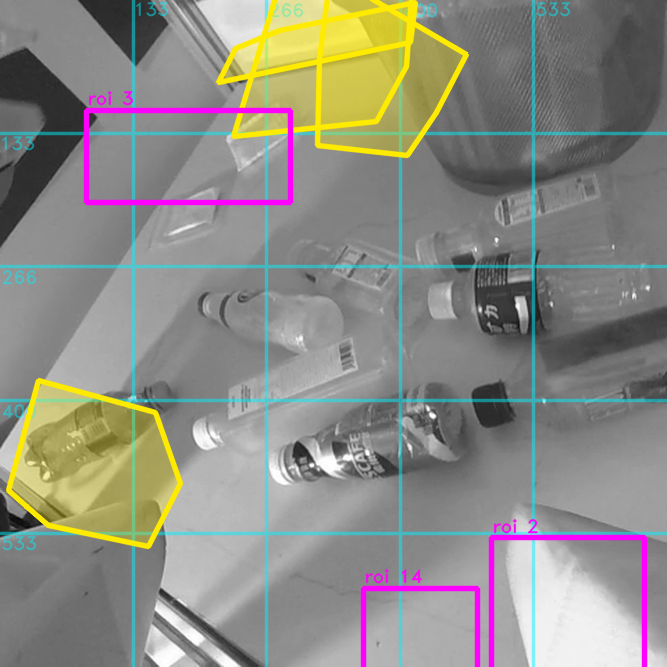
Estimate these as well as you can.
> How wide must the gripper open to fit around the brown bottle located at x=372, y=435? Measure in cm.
5.2
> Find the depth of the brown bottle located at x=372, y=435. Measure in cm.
39.1
